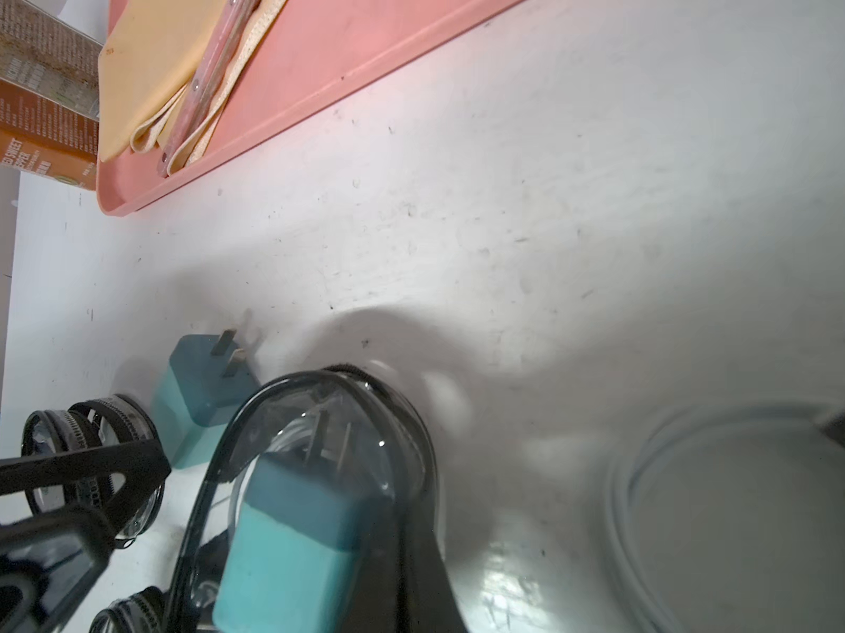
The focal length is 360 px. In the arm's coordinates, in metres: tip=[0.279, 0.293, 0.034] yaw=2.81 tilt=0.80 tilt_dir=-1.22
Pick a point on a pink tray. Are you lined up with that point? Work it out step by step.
Pink tray: pixel (335, 45)
Going straight down, the gripper lands at: (444, 487)
Error right in the picture ≈ -0.047 m
Error up in the picture ≈ 0.166 m
Picture right, in the arm's axes = (cos(yaw), sin(yaw)) = (cos(2.81), sin(2.81)) = (-0.946, 0.326)
Picture up, in the arm's axes = (-sin(yaw), cos(yaw)) = (-0.326, -0.946)
Move = error right × picture right + error up × picture up = -0.047 × (-0.946, 0.326) + 0.166 × (-0.326, -0.946) = (-0.010, -0.172) m
Goal = tip + move = (0.279, 0.293) + (-0.010, -0.172) = (0.269, 0.121) m
Length of the move = √((-0.010)² + (-0.172)²) = 0.172 m
Lined up (within 0.02 m)? 0.172 ≥ 0.02, so no
